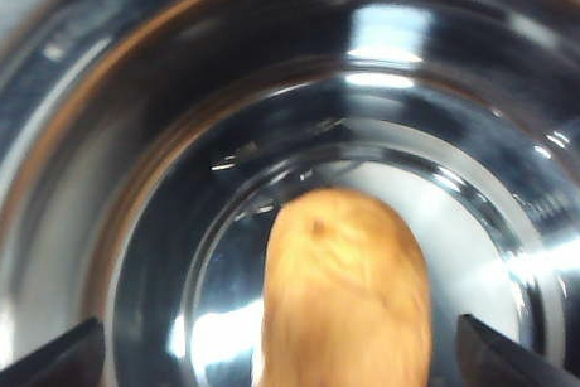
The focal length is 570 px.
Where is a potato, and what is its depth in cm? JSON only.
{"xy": [347, 339], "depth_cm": 15.3}
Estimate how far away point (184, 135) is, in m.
0.186
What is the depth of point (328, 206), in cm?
16.7
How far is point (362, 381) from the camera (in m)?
0.152
